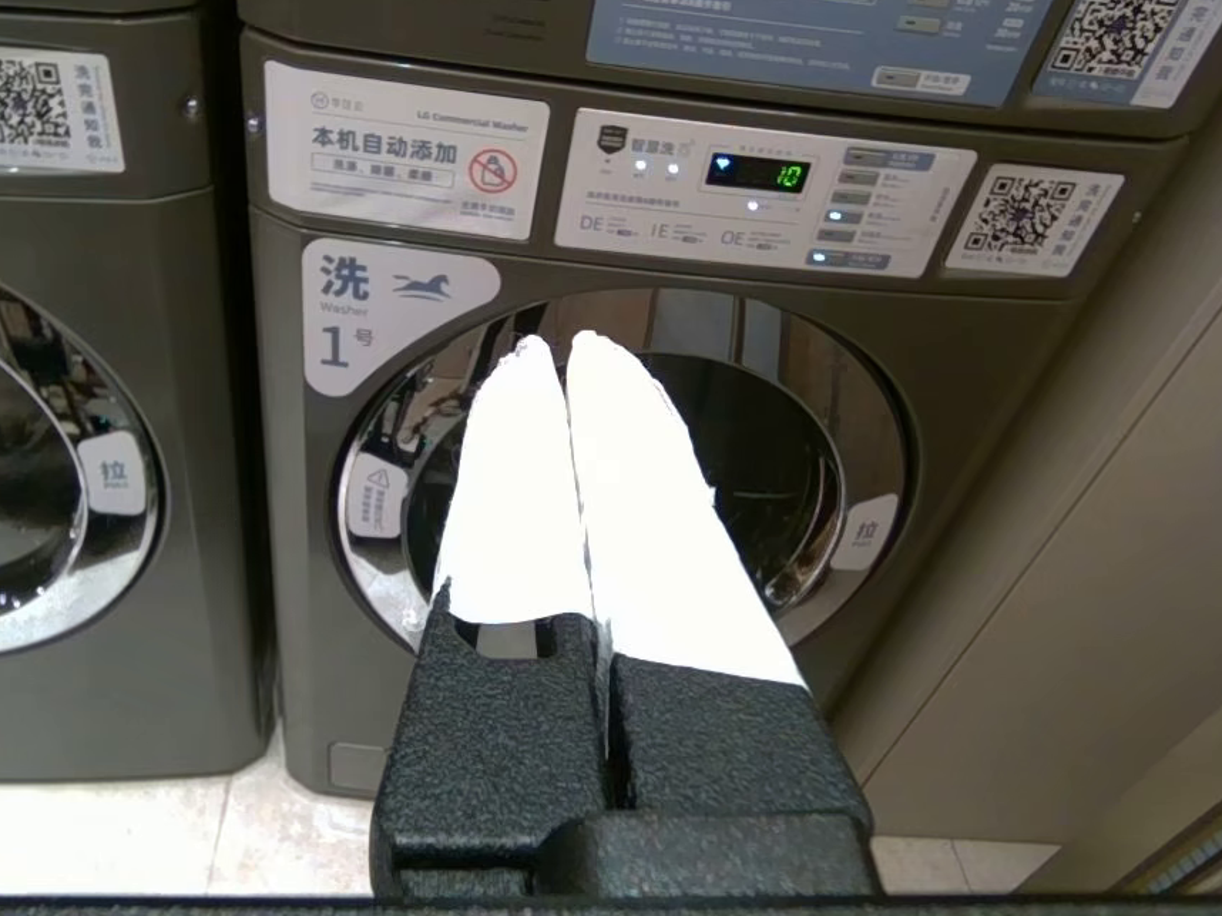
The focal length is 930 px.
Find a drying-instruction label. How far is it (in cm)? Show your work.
Location: (390, 151)
Opposite edges: (266, 133), (538, 174)
Span in the image = √((538 − 266)² + (174 − 133)²) = 275 px
Actual span ≈ 18.8 cm
Distance from the camera = focal length × actual span ÷ span in the image = 930 × 18.8 ÷ 275 = 63.6 cm
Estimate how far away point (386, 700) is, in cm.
106.3
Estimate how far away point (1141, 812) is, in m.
0.600
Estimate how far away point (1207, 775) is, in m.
0.554
